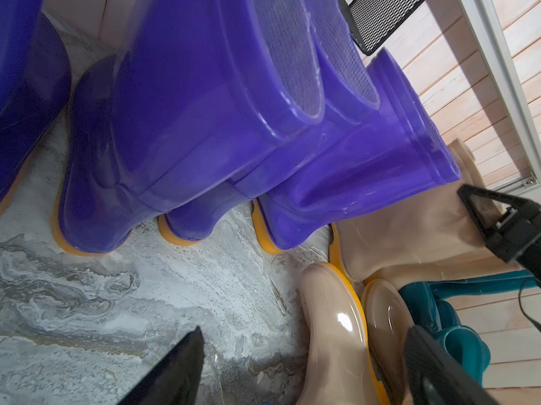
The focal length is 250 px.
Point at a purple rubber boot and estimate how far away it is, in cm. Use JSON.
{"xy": [389, 160], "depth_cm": 26.7}
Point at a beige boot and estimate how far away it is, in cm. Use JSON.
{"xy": [342, 386], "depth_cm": 27.9}
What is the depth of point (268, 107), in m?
0.081
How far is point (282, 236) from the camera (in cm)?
35.3
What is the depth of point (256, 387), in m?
0.291
